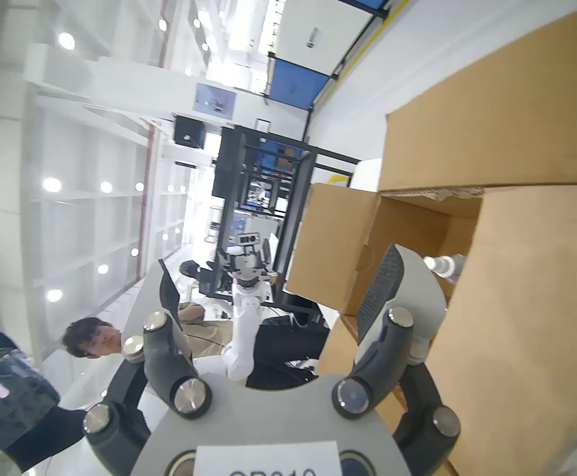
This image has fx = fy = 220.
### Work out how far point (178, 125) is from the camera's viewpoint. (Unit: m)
Its depth is about 3.436 m.

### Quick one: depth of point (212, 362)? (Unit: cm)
Point (212, 362) sits about 74.6 cm away.

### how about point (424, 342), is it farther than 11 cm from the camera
No.

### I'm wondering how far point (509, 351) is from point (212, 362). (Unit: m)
0.808 m

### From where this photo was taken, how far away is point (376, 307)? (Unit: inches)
I'd say 3.3 in.

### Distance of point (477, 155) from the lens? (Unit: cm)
18.5 cm or so.

